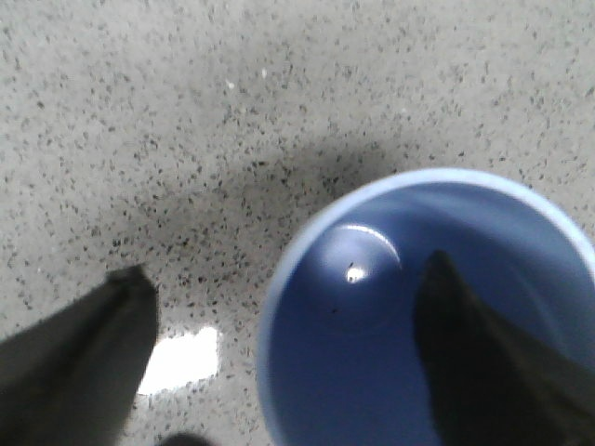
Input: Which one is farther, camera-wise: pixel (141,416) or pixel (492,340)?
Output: pixel (141,416)
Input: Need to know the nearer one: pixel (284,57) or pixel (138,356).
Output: pixel (138,356)
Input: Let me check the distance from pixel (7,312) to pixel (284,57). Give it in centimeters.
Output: 15.8
